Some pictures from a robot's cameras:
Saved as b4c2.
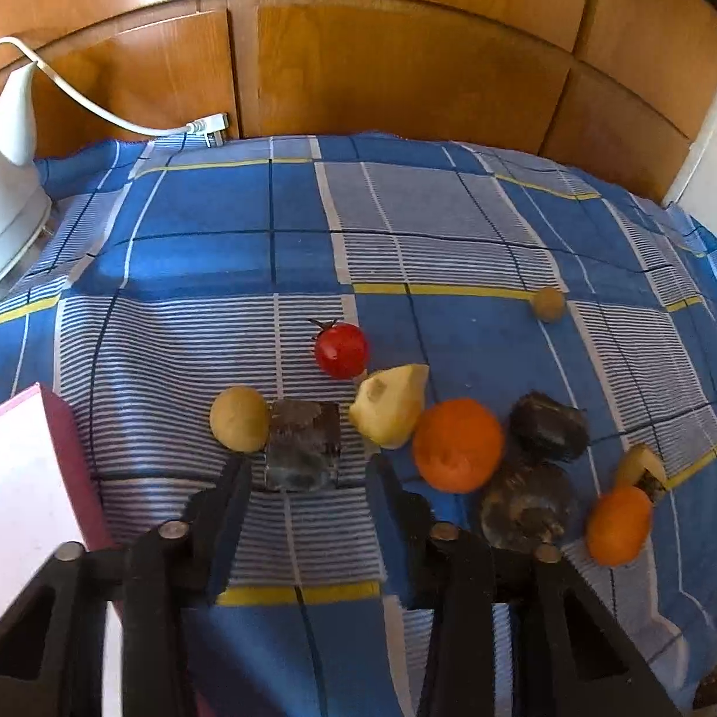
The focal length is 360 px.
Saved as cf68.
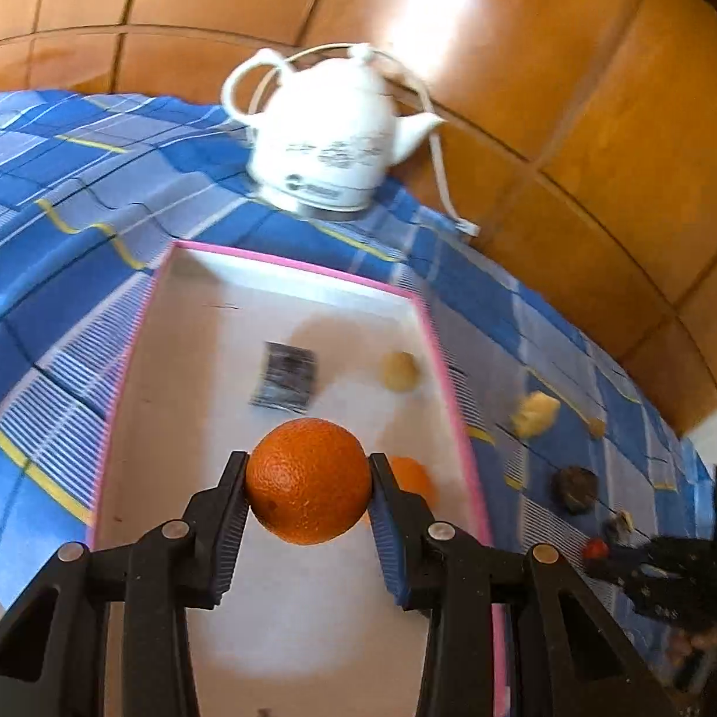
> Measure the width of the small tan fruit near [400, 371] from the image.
~1.1 inches
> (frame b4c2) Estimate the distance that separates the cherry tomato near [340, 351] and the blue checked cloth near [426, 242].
~4.8 inches
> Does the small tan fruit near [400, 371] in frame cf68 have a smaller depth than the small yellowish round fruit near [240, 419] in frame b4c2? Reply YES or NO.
NO
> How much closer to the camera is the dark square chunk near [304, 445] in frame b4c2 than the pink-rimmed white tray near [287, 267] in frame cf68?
4.6 inches
